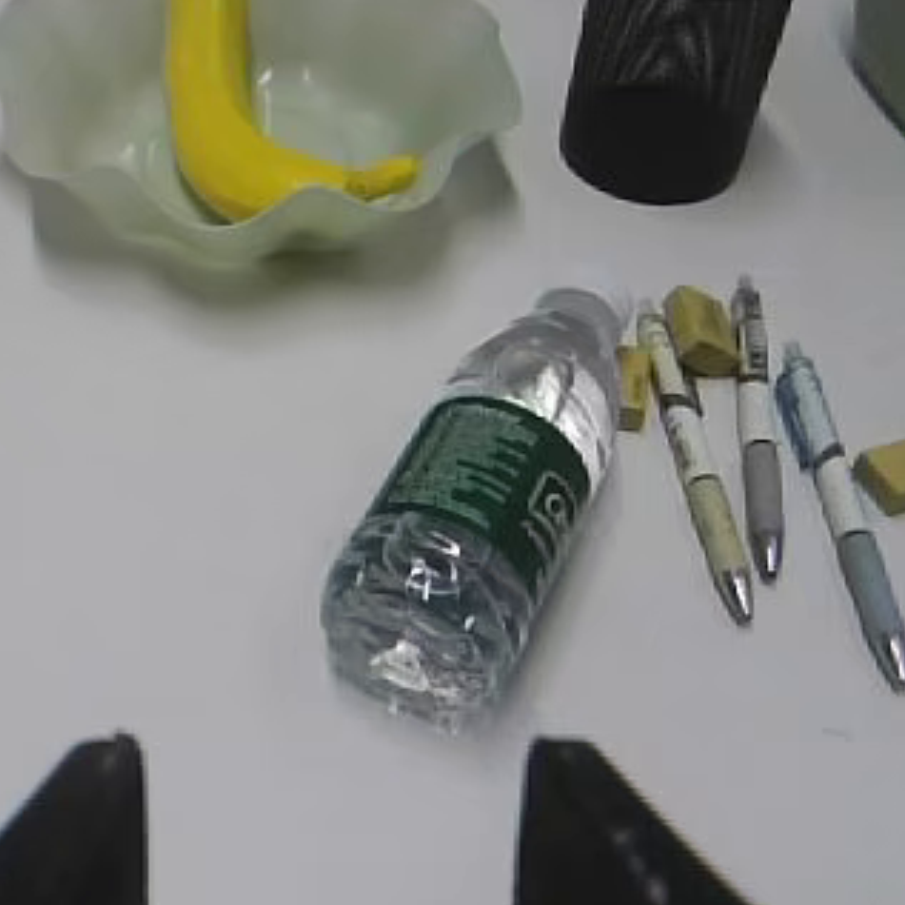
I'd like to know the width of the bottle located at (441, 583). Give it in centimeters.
5.4 centimeters
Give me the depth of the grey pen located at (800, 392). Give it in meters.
0.498 meters
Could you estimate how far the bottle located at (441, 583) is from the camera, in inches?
14.9 inches
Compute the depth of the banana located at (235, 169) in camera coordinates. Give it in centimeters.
53.7 centimeters
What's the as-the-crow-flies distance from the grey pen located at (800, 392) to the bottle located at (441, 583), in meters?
0.192 meters
